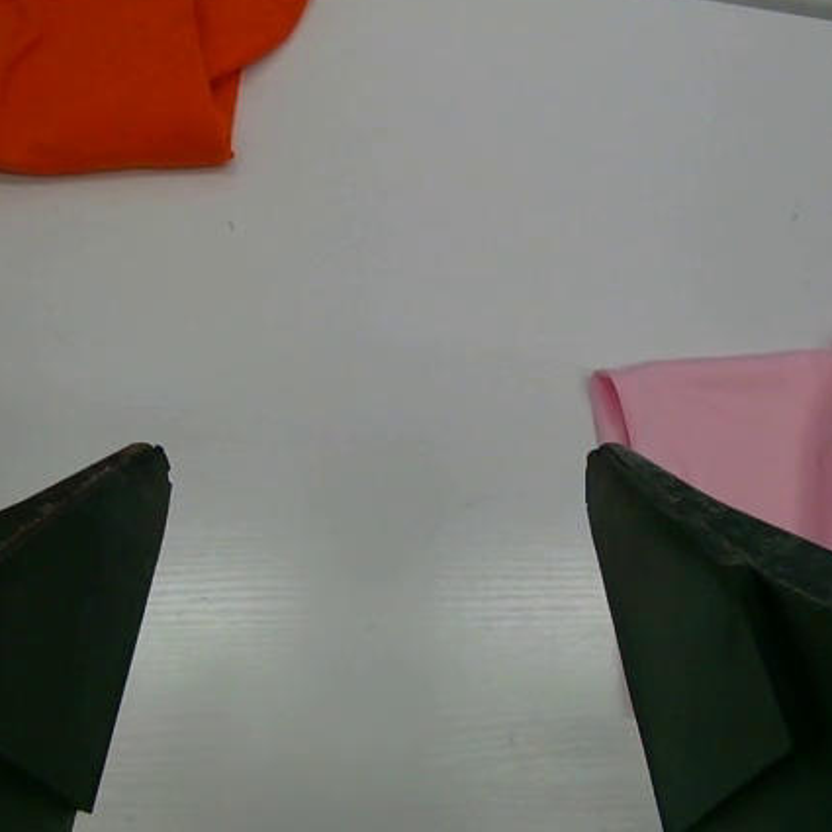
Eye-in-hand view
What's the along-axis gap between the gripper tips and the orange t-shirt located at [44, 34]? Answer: 326 mm
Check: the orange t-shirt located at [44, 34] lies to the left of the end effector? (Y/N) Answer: Y
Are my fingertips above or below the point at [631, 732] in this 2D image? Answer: above
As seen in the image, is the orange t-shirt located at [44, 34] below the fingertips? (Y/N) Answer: N
